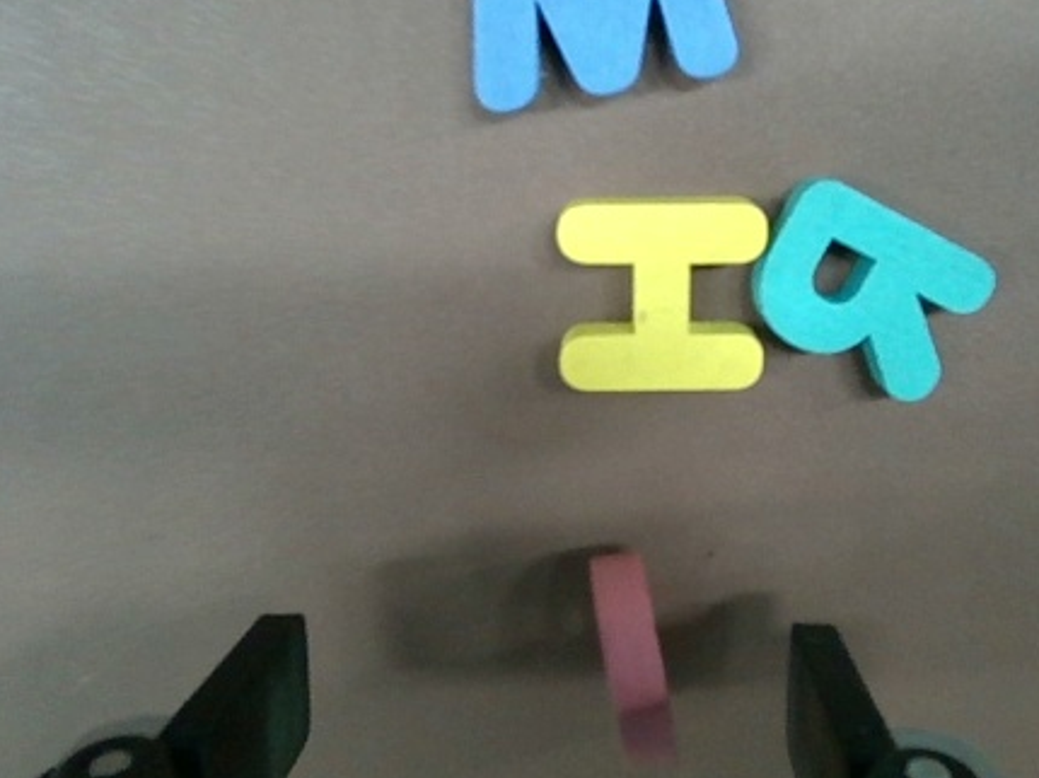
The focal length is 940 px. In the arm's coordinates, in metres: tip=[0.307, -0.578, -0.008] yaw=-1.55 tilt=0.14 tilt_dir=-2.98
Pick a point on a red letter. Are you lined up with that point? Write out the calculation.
Red letter: at (629, 653)
Where the gripper would land: (548, 673)
Error right in the picture ≈ 0.014 m
Error up in the picture ≈ 0.016 m
Picture right, in the arm's axes = (cos(yaw), sin(yaw)) = (cos(-1.55), sin(-1.55)) = (0.021, -1.000)
Picture up, in the arm's axes = (-sin(yaw), cos(yaw)) = (1.000, 0.021)
Move = error right × picture right + error up × picture up = 0.014 × (0.021, -1.000) + 0.016 × (1.000, 0.021) = (0.016, -0.014) m
New position = tip + move = (0.307, -0.578) + (0.016, -0.014) = (0.323, -0.592) m
Distance to move = √(0.016² + (-0.014)²) = 0.021 m
Lined up (within 0.02 m)? 0.021 ≥ 0.02, so no
